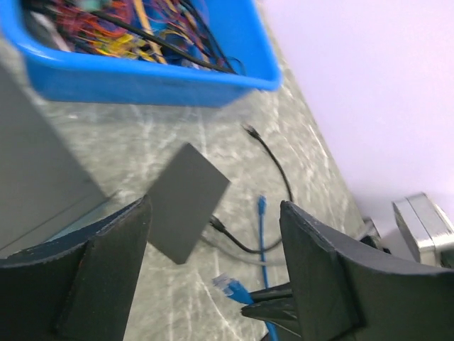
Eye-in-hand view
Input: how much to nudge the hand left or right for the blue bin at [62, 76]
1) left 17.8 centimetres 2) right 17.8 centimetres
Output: 1
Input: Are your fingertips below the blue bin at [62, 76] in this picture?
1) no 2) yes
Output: 2
